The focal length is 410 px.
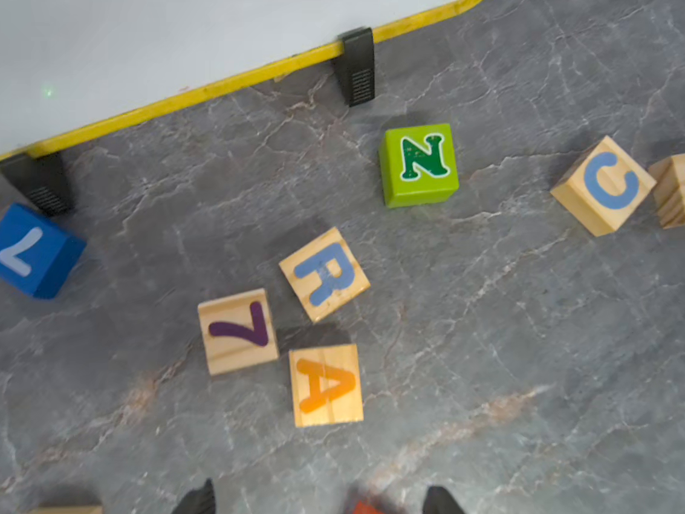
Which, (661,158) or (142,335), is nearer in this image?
(142,335)

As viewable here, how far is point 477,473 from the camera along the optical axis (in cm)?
18.3

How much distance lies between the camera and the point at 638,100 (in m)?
0.218

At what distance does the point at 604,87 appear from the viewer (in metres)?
0.218

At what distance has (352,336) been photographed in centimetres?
18.6

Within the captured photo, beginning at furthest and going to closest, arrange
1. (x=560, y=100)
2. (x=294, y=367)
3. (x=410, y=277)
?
(x=560, y=100) → (x=410, y=277) → (x=294, y=367)

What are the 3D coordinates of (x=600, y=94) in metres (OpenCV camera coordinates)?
(0.124, -0.073, 0.217)

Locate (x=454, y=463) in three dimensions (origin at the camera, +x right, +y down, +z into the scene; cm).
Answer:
(4.9, 8.7, 18.2)

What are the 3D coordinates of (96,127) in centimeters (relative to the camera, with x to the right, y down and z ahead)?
(-10.6, -5.2, 16.9)

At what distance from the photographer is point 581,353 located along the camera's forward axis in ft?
0.643

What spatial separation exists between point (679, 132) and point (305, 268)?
0.193 metres

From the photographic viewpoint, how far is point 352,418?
167 millimetres

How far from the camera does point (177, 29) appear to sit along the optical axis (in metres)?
0.163

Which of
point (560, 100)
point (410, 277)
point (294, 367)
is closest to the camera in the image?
point (294, 367)

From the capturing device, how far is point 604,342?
0.198 meters

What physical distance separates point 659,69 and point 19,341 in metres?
0.329

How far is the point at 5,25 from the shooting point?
0.441ft

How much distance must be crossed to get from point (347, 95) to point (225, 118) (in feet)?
0.194

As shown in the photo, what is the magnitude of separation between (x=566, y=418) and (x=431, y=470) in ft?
0.213

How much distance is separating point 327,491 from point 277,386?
0.158ft

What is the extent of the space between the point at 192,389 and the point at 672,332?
0.222 meters

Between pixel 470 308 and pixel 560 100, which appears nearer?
pixel 470 308

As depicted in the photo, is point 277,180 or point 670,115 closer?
point 277,180
